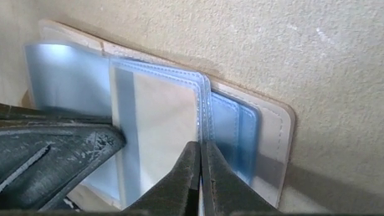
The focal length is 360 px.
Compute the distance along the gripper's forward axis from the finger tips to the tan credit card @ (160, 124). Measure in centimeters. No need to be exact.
Roughly 2 centimeters.
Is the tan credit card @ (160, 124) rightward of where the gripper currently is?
no
